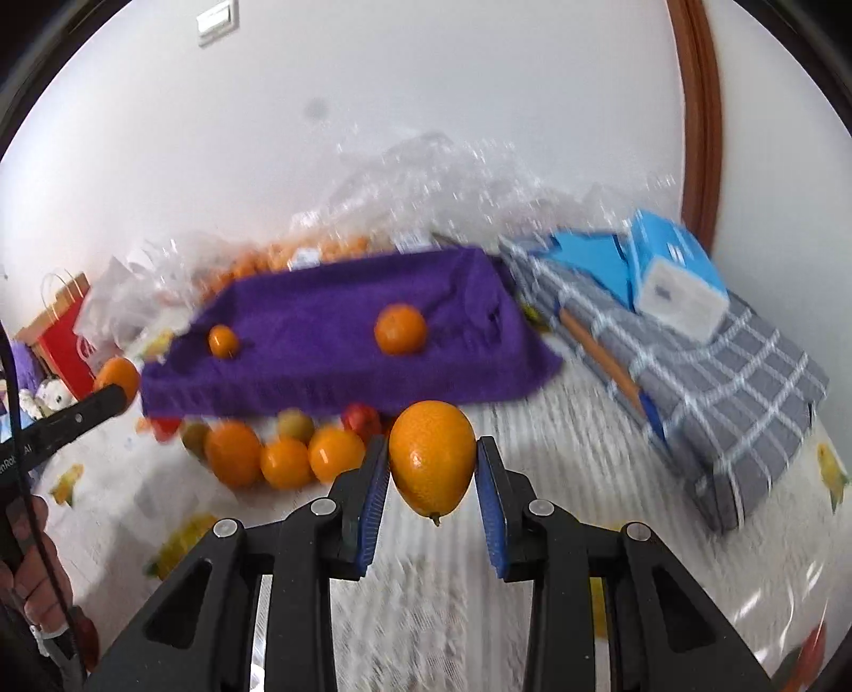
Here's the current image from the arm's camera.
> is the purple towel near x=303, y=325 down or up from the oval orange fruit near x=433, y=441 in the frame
up
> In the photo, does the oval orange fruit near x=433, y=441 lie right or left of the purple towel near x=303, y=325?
right
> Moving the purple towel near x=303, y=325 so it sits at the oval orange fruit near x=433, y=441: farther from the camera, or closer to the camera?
closer
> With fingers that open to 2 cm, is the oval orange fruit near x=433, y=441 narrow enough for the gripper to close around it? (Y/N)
N.
